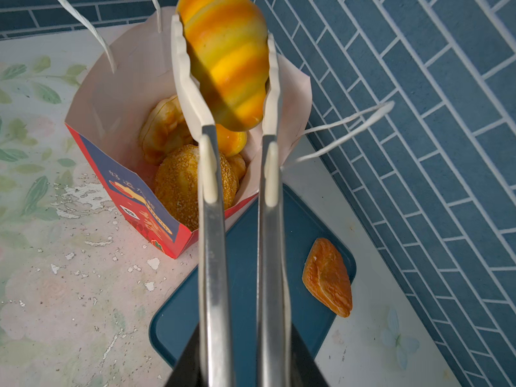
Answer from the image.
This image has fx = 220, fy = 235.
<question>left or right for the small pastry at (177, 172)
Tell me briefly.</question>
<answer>It's left for the small pastry at (177, 172).</answer>
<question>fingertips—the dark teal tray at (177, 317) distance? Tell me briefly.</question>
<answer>It measures 323mm.</answer>
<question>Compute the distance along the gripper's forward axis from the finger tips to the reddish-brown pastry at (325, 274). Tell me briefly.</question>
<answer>Looks like 261mm.</answer>
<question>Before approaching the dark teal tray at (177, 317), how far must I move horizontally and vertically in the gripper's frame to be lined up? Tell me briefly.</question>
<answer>The gripper should go 106mm to the left and 241mm down.</answer>
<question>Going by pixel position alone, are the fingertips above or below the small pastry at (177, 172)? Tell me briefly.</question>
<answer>In the picture, the fingertips are below the small pastry at (177, 172).</answer>
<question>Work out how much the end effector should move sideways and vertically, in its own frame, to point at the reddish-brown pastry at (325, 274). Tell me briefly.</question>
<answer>Go 169mm to the right and 224mm down.</answer>
